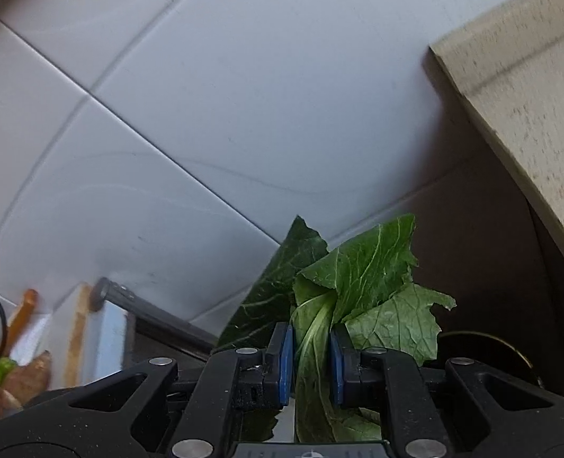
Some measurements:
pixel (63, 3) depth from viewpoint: 20.0 centimeters
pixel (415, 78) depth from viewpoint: 25.9 centimeters
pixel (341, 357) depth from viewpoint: 10.2 centimeters
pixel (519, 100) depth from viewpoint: 21.4 centimeters
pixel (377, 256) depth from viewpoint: 13.3 centimeters
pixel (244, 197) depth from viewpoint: 33.1 centimeters
